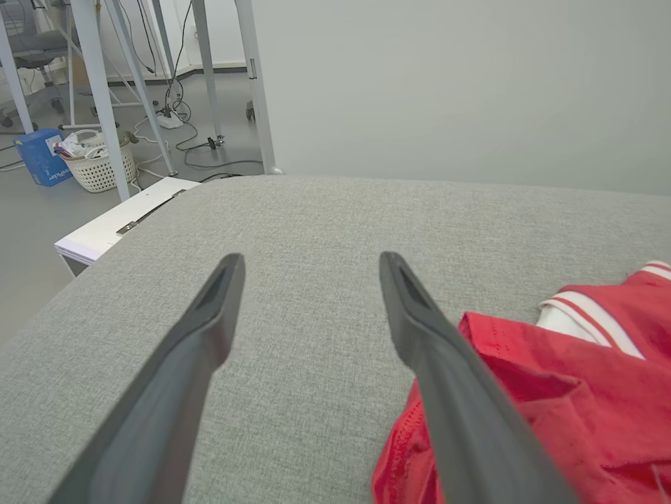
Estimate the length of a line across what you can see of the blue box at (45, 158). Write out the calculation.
Physical span ≈ 20.4 cm
Edge pixels: (35, 131), (55, 183)
Apparent span = √((55 − 35)² + (183 − 131)²) = 56 px
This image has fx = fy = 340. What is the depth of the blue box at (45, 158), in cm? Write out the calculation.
Distance from the camera = focal length × physical span ÷ apparent span = 340 × 20.4 ÷ 56 = 123.9 cm
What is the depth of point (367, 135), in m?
0.607
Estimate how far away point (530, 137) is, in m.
0.515
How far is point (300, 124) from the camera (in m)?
0.640
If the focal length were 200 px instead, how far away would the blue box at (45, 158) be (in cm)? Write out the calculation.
Distance from the camera = focal length × physical span ÷ apparent span = 200 × 20.4 ÷ 56 = 72.9 cm
